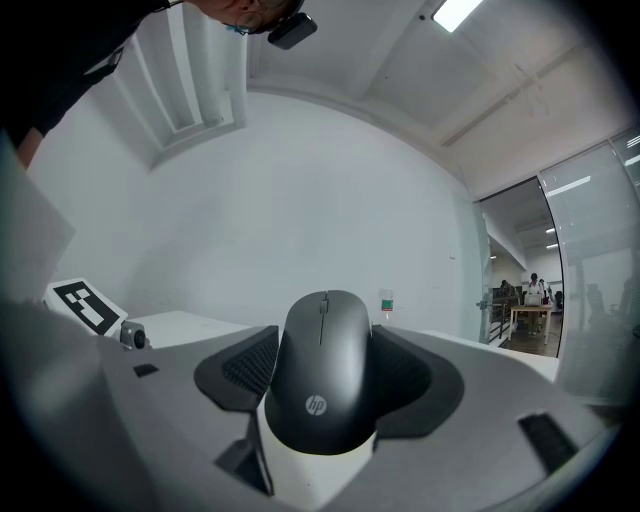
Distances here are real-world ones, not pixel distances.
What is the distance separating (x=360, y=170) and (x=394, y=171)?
316 mm

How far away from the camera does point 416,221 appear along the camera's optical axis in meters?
0.967

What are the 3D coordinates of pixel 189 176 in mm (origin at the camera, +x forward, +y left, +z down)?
(591, 701, -408)

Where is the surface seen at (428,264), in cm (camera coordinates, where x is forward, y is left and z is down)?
(94.4, -75.3, 7.7)

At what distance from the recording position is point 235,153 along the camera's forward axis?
2.214ft

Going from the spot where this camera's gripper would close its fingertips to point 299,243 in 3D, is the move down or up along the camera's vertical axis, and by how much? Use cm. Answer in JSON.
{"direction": "up", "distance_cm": 10.2}

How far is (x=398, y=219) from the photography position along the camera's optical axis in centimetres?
91.7

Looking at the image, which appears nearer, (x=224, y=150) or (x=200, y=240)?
(x=200, y=240)

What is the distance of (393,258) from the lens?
860mm

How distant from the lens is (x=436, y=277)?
95.4cm

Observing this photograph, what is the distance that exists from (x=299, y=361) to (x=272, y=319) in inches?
25.37

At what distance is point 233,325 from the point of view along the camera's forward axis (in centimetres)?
46.4

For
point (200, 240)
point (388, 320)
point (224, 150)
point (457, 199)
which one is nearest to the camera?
point (388, 320)

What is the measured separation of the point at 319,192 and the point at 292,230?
26.4 centimetres

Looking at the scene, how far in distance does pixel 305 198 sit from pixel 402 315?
2.896 ft

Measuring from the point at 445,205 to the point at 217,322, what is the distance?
1.788 meters

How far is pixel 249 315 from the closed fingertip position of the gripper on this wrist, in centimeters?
63.7

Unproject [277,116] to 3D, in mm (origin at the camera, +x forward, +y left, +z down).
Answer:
(778, 299, -914)

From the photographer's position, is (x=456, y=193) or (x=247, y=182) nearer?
(x=247, y=182)

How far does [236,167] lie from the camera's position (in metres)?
0.671

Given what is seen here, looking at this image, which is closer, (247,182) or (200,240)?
(200,240)

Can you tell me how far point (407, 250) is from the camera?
902 mm

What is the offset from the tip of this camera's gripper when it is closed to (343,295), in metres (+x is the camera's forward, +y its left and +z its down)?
(0.005, -0.023, -0.021)

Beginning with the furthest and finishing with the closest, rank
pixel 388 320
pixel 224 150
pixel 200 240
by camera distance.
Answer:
pixel 224 150, pixel 200 240, pixel 388 320

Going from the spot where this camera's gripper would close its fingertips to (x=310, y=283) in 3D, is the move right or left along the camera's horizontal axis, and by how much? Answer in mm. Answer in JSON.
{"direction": "left", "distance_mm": 50}

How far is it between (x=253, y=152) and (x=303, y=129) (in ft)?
1.229

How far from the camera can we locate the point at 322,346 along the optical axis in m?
0.079
